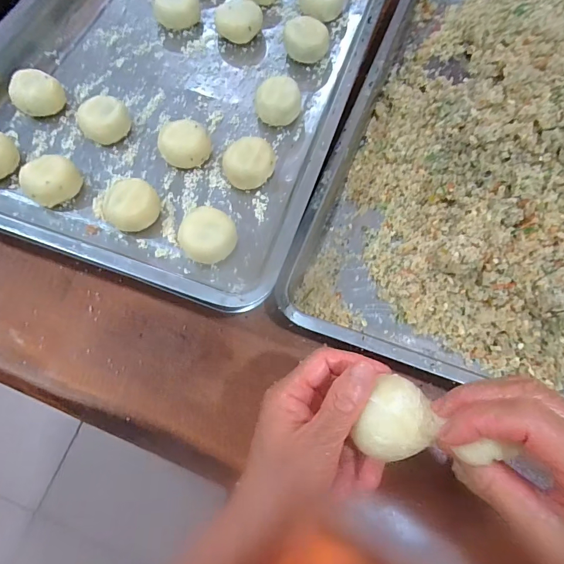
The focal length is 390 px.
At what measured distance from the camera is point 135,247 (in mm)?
375

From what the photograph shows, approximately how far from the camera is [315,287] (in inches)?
15.13

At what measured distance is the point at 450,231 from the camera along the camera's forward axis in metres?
0.394

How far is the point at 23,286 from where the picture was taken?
40.4 cm

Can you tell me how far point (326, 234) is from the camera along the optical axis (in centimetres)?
41.0

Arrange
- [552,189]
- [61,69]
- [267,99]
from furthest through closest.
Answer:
[61,69] > [267,99] > [552,189]

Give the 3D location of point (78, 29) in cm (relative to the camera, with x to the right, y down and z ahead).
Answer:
(-25.9, -32.1, 49.1)

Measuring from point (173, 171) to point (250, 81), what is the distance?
152 mm

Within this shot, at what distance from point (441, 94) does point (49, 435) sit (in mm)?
1103

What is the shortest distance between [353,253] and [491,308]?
141 mm

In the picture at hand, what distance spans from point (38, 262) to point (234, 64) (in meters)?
0.324

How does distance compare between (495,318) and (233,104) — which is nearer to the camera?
(495,318)

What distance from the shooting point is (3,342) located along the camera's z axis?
0.384 metres

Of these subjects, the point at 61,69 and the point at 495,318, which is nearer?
the point at 495,318

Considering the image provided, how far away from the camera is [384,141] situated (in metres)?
0.447

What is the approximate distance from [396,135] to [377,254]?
5.84 inches

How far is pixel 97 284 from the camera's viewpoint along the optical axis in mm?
402

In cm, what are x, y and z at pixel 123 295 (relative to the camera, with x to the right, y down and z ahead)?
(-16.3, 1.4, 39.7)

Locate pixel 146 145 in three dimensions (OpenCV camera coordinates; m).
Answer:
(-0.149, -0.151, 0.427)

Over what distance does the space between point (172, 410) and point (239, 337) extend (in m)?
0.090

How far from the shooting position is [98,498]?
3.092 ft

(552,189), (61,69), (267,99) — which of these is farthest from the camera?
(61,69)

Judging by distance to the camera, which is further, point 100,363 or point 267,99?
point 267,99
